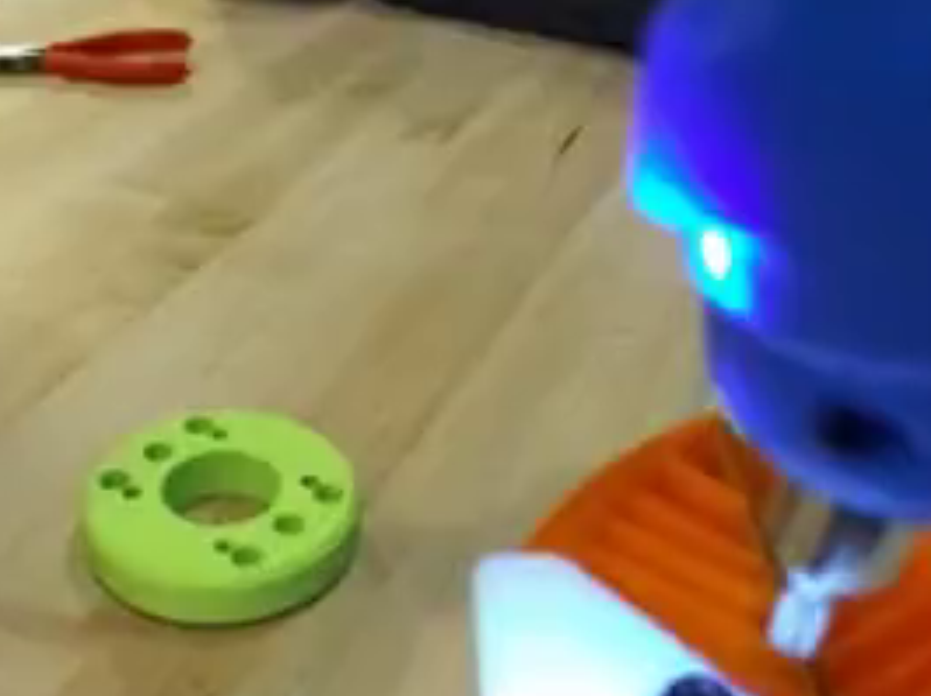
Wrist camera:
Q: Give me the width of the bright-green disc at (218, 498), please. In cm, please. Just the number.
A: 8.6
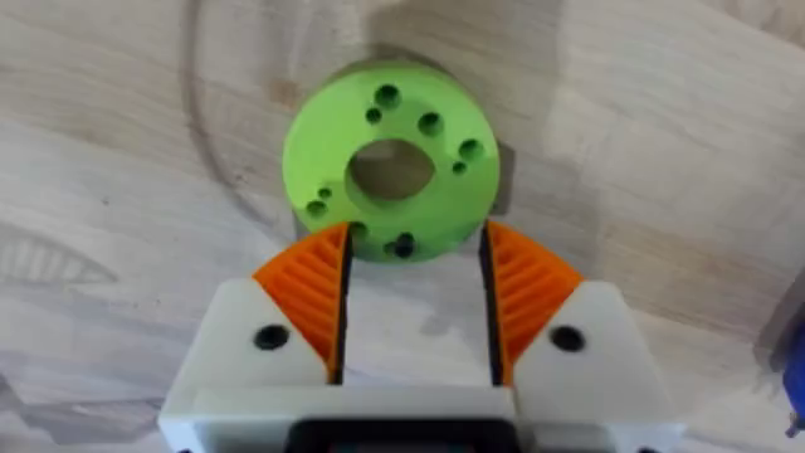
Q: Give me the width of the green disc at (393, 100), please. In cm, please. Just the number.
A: 8.6
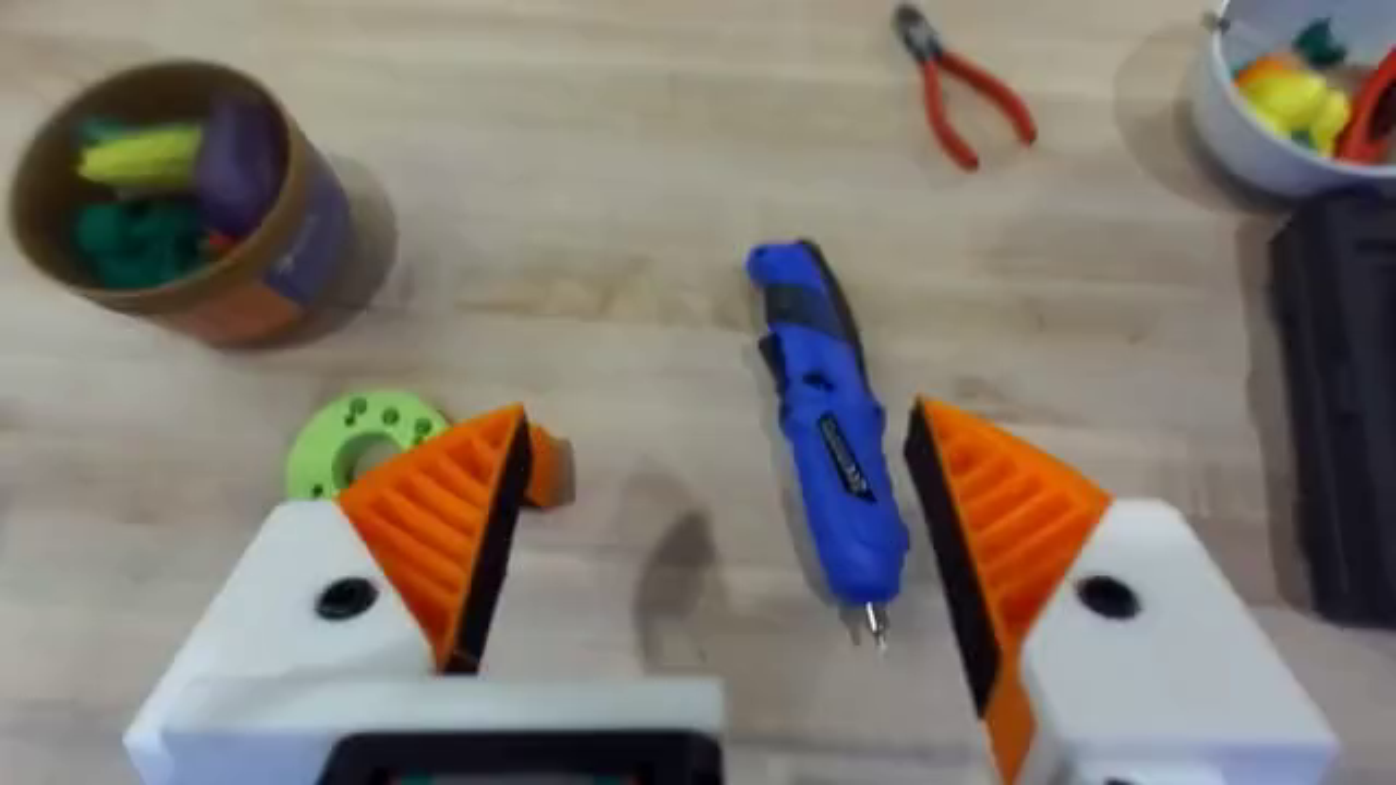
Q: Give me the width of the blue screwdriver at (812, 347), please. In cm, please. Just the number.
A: 4.8
